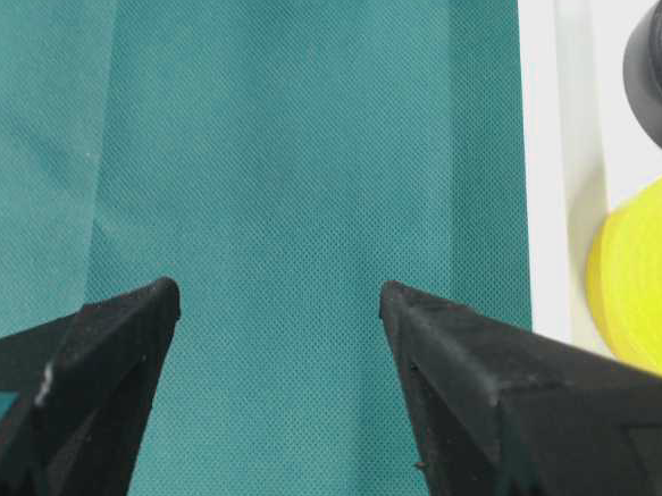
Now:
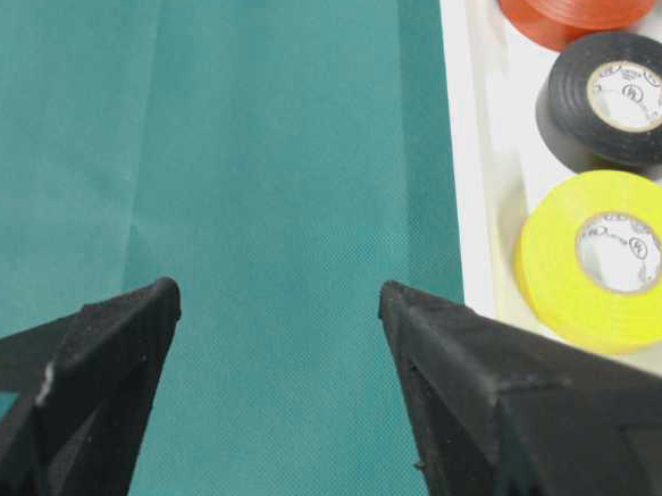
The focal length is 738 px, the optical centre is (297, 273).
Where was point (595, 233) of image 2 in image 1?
out of view
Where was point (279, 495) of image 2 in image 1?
out of view
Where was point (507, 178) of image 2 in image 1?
[581, 160]
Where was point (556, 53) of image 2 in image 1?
out of view
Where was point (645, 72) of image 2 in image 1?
out of view
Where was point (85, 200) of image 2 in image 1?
[34, 185]
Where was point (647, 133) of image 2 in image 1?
out of view
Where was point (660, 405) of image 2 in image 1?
on the gripper
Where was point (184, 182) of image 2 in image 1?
[162, 160]
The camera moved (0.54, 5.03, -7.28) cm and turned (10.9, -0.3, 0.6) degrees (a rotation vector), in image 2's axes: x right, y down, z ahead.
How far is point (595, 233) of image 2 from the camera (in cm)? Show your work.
In image 1: out of view, so can't triangulate
Estimated depth ≈ 31.3 cm
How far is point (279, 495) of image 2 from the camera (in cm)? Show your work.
In image 1: out of view, so can't triangulate
Estimated depth ≈ 27.7 cm
